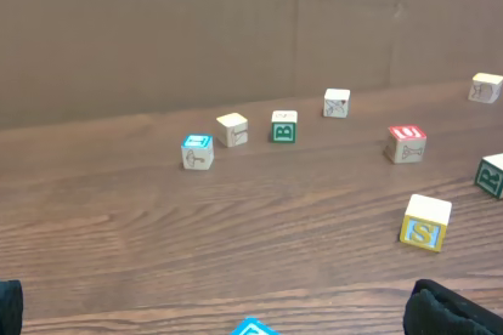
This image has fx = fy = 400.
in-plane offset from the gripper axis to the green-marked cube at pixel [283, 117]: right 4.2 inches / down 3.8 inches
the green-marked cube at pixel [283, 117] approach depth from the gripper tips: 15.6 inches
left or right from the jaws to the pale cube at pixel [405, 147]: right
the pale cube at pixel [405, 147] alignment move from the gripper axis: right 8.8 inches / down 4.0 inches
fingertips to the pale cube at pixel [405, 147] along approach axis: 12.5 inches
